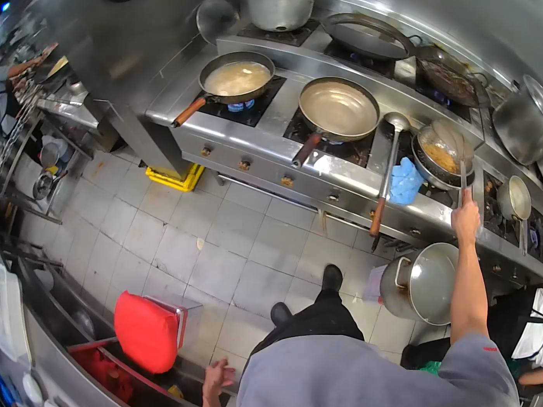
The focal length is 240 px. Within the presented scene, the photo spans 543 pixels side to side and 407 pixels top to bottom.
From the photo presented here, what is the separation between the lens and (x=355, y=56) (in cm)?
85.9

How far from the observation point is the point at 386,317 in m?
1.23

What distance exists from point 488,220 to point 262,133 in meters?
0.99

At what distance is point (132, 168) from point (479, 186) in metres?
2.12

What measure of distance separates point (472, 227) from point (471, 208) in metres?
0.05

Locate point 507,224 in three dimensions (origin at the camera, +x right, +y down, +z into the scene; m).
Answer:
(1.052, 0.081, 0.670)

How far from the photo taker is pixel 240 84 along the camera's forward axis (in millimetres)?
797

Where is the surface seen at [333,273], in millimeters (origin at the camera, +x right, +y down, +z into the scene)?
(365, 417, 1342)

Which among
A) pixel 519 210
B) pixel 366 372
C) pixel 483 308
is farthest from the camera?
pixel 519 210

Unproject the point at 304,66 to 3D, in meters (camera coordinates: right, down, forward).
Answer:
(0.119, -0.572, 0.868)

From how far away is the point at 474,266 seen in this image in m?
0.36

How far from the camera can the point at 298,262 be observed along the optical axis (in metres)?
1.39

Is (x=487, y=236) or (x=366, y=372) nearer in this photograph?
(x=366, y=372)

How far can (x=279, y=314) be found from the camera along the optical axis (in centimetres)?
126.4

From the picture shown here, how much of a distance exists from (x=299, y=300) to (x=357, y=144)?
933 mm

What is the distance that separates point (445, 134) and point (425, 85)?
27.9 cm

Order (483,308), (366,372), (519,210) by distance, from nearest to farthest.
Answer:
(366,372) → (483,308) → (519,210)

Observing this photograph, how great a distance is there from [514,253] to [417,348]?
0.88 metres

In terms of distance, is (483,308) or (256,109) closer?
(483,308)

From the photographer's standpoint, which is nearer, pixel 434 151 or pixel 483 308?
pixel 483 308

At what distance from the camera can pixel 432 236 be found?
816 mm

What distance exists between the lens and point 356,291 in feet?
4.31

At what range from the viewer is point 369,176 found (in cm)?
73.3
